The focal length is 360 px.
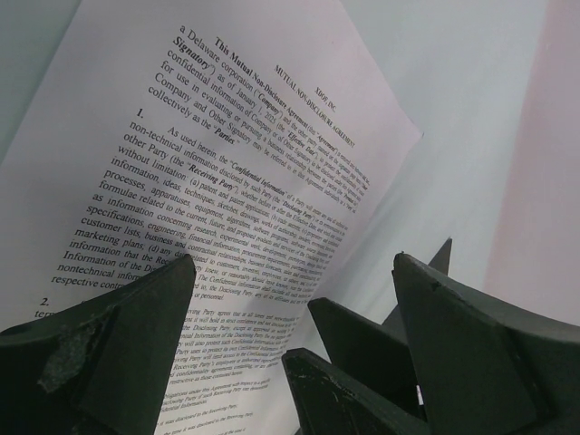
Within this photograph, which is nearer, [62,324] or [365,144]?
[62,324]

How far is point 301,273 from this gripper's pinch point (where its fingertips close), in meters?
0.081

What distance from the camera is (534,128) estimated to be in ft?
1.577

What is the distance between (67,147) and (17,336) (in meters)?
0.061

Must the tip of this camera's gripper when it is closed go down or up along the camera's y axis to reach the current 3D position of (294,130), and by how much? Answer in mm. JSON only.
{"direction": "up", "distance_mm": 62}

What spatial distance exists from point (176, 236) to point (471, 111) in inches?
12.07

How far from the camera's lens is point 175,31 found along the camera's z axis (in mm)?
116

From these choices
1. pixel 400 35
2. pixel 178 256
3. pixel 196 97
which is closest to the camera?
pixel 196 97

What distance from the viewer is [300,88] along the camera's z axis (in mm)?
166

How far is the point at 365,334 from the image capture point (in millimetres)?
240

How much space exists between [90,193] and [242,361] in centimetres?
14.5

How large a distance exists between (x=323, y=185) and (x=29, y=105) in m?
0.146

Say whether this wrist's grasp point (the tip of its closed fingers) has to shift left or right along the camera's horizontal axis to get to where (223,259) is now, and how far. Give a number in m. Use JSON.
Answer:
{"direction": "left", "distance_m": 0.032}

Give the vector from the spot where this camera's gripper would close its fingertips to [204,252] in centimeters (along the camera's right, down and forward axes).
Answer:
(-3.9, -0.3, 1.4)

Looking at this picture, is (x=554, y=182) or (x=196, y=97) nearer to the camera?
(x=196, y=97)

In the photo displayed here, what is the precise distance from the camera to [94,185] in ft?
0.385

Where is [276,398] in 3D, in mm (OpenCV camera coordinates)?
(-13, 137, 272)

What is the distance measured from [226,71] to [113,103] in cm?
4.4

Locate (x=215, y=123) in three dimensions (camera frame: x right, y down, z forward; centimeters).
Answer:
(-3.1, -3.9, 14.1)

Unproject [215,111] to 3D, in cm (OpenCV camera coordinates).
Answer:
(-3.1, -4.3, 13.9)

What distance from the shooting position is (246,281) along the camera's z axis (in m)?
0.193

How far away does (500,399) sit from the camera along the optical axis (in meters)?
0.072

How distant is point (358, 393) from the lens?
166mm

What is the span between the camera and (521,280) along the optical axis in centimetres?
72.1

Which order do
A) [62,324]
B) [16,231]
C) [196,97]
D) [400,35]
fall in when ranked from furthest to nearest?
[400,35] → [196,97] → [16,231] → [62,324]

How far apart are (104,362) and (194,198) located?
0.078 metres

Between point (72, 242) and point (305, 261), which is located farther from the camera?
point (305, 261)
